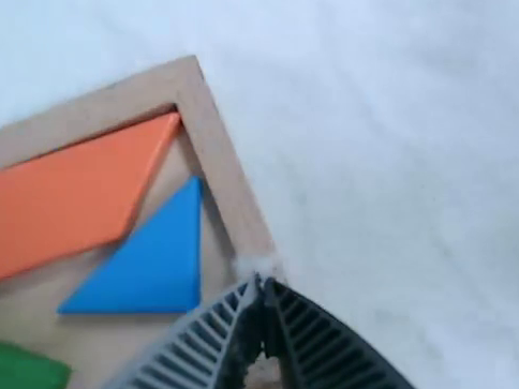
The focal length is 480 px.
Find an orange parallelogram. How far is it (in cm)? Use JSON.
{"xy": [65, 200], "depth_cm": 14.1}
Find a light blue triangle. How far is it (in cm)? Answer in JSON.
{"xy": [156, 259], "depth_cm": 14.3}
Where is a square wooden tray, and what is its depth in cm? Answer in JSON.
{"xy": [220, 153], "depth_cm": 14.5}
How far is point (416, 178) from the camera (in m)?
0.151
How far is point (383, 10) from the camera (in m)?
0.149
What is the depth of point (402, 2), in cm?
15.0
